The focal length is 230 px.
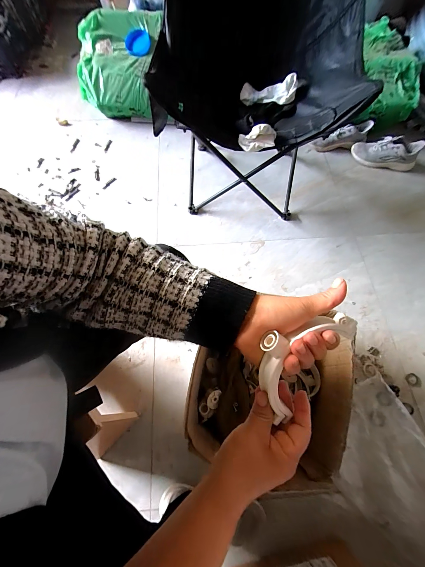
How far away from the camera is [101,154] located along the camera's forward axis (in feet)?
3.482

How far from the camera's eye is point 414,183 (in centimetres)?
113.7

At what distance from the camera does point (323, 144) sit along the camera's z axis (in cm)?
115.7

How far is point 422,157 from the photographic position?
1244 mm

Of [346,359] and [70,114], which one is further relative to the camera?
[70,114]

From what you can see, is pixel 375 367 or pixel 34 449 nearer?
pixel 34 449

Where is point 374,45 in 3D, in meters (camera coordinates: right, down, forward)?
(0.835, -1.227, 1.172)

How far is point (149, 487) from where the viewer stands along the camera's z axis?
0.620 metres

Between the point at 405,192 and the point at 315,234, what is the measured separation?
571 millimetres

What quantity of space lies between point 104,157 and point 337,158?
1139 mm

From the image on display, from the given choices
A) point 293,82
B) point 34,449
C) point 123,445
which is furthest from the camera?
point 293,82

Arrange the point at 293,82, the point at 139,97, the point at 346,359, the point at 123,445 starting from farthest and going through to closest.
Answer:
the point at 139,97 > the point at 293,82 > the point at 123,445 > the point at 346,359

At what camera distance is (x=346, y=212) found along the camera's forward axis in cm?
100.9

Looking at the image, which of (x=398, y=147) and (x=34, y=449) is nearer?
(x=34, y=449)

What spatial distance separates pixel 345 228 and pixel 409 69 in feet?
2.944

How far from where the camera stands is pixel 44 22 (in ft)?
3.837

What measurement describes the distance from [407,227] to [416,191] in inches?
11.74

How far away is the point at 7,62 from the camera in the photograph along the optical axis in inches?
44.46

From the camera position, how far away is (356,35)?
0.676 m

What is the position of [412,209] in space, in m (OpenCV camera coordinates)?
(0.924, -0.343, 1.055)

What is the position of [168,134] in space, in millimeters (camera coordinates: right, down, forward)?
(-213, -725, 1111)

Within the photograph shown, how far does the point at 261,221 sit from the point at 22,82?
142.5 centimetres

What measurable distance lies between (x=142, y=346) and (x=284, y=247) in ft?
2.158
